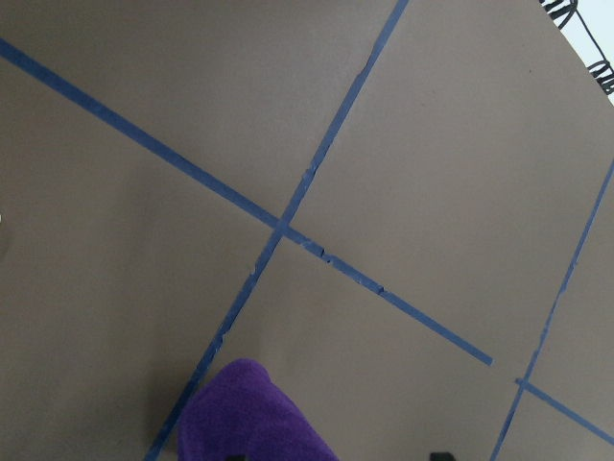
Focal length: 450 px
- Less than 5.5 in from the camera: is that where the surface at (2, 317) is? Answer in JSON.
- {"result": false}
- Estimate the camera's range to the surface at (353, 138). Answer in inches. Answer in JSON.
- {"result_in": 16.5}
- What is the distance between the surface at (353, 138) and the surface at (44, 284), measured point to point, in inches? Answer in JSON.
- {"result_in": 11.0}
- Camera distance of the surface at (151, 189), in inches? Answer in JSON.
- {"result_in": 13.2}
